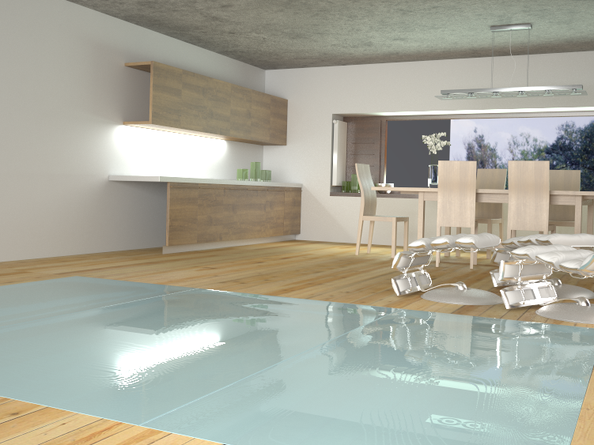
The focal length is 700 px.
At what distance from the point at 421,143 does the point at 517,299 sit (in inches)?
221

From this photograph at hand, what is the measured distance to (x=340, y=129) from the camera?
32.2 feet

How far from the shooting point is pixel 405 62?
9234mm

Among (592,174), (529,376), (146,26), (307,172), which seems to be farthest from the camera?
(307,172)

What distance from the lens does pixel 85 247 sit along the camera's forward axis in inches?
277

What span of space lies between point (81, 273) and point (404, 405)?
382 cm

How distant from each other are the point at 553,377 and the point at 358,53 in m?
6.67

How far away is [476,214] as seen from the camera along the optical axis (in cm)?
822

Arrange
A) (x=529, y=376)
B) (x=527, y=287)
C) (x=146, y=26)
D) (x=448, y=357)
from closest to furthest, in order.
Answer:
(x=529, y=376) → (x=448, y=357) → (x=527, y=287) → (x=146, y=26)

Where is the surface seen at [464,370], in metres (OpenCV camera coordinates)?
(0.65, 0.57, 2.74)

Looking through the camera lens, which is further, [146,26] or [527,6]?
[146,26]

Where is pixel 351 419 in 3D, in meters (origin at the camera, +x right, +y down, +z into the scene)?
(0.16, 0.59, 2.11)

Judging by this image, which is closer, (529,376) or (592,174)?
(529,376)

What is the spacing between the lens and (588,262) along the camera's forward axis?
378cm

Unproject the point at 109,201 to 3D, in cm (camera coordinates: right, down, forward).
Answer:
(-196, -22, 733)

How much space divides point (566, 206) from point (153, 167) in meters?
4.69

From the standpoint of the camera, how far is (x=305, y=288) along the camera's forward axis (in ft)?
16.3

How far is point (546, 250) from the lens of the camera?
13.8 feet

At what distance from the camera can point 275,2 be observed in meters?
6.51

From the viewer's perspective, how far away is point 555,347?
3.21m

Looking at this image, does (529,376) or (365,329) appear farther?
(365,329)

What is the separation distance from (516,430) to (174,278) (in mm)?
3610

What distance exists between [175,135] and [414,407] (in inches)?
256
